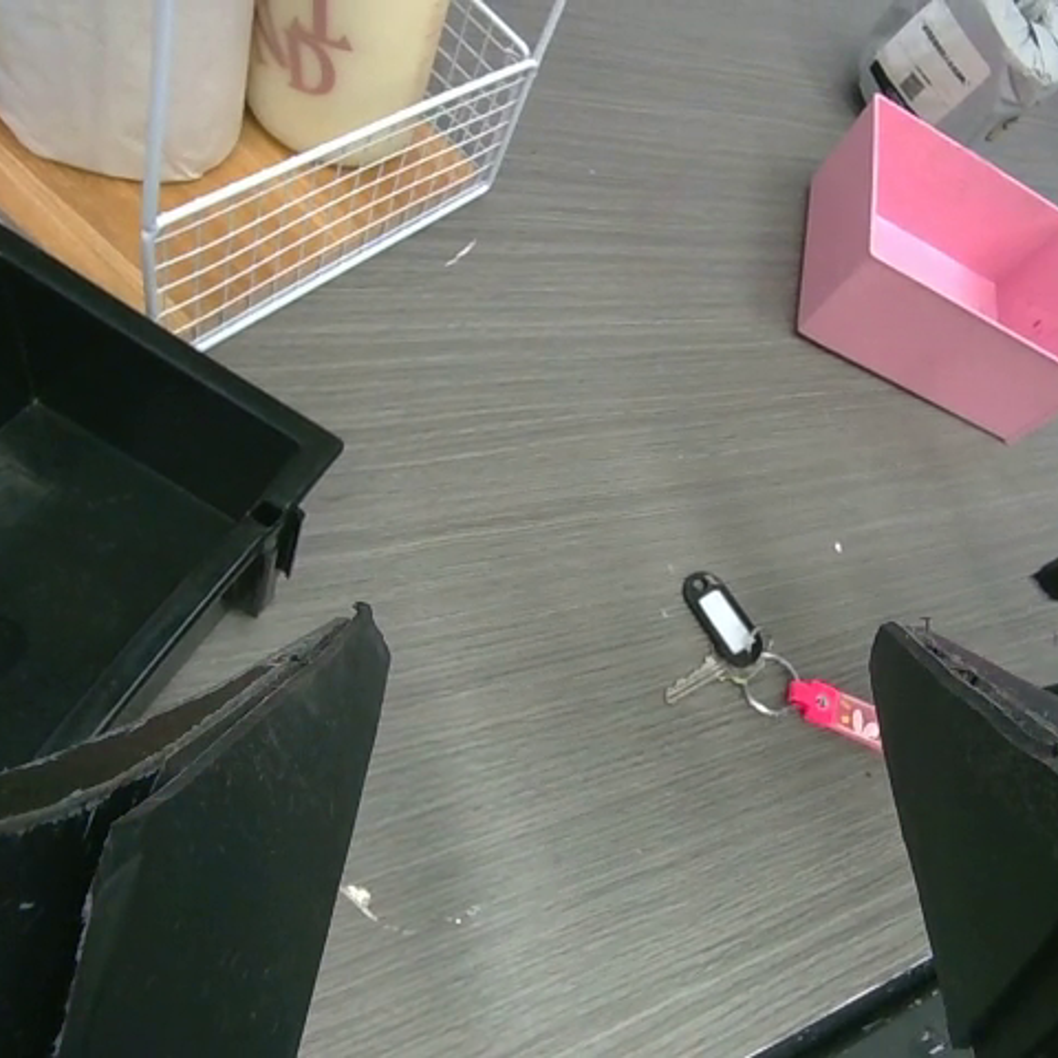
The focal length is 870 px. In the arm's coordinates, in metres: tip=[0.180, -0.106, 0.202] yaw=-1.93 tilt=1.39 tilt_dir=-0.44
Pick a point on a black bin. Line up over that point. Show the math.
Black bin: pixel (128, 483)
Going straight down, the gripper lands at: (408, 823)
Offset right in the image ≈ -0.113 m
Offset up in the image ≈ 0.107 m
Image right, in the arm's axes = (cos(yaw), sin(yaw)) = (cos(-1.93), sin(-1.93)) = (-0.352, -0.936)
Image up, in the arm's axes = (-sin(yaw), cos(yaw)) = (0.936, -0.352)
Move = offset right * image right + offset up * image up = -0.113 * (-0.352, -0.936) + 0.107 * (0.936, -0.352) = (0.140, 0.068) m
Goal = tip + move = (0.180, -0.106) + (0.140, 0.068) = (0.320, -0.038) m
Distance to move = sqrt(0.140^2 + 0.068^2) = 0.156 m
Lined up to begin with (within 0.02 m)? 0.156 >= 0.02, so no
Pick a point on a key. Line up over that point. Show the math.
Key: pixel (710, 671)
Going straight down, the gripper lands at: (408, 823)
Offset right in the image ≈ 0.122 m
Offset up in the image ≈ 0.074 m
Image right, in the arm's axes = (cos(yaw), sin(yaw)) = (cos(-1.93), sin(-1.93)) = (-0.352, -0.936)
Image up, in the arm's axes = (-sin(yaw), cos(yaw)) = (0.936, -0.352)
Move = offset right * image right + offset up * image up = 0.122 * (-0.352, -0.936) + 0.074 * (0.936, -0.352) = (0.026, -0.140) m
Goal = tip + move = (0.180, -0.106) + (0.026, -0.140) = (0.206, -0.246) m
Distance to move = sqrt(0.026^2 + (-0.140)^2) = 0.142 m
Lined up to begin with (within 0.02 m)? 0.142 >= 0.02, so no
